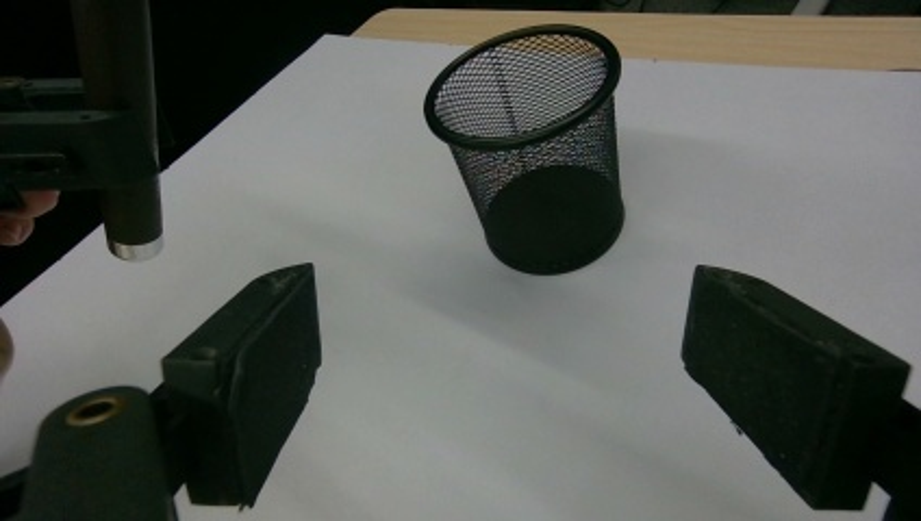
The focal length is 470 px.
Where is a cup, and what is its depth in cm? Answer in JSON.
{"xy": [537, 153], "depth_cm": 19.5}
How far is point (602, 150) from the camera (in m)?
0.21
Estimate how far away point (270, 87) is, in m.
0.52
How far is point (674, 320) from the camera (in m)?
0.23
